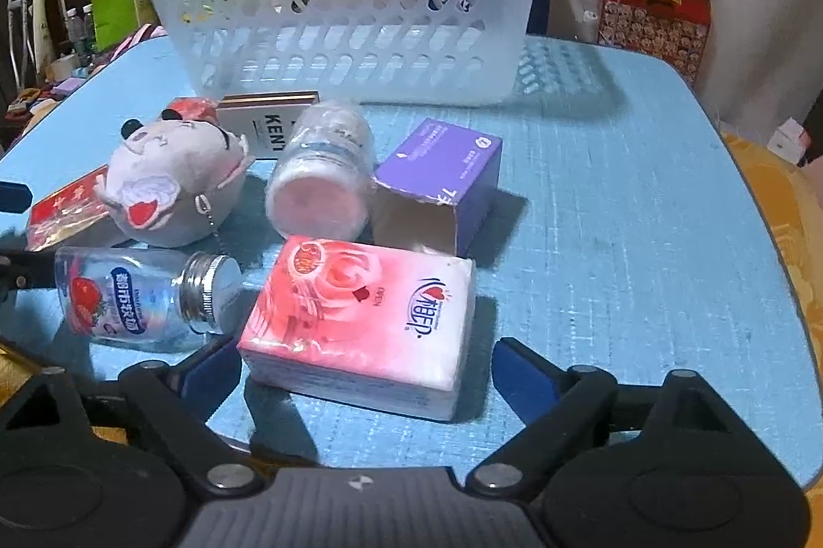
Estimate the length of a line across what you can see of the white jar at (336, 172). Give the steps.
True size ≈ 3.9 cm
Endpoints: (273, 169), (372, 174)
Size in pixels = √((372 − 273)² + (174 − 169)²) = 99 px
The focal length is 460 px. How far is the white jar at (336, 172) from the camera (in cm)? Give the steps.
Depth = focal length × true size / size in pixels = 460 × 3.9 / 99 = 18.1 cm
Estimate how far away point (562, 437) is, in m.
0.07
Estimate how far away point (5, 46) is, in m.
1.66
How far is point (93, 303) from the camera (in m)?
0.16
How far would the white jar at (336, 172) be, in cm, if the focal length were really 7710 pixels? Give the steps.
Depth = focal length × true size / size in pixels = 7710 × 3.9 / 99 = 303.7 cm
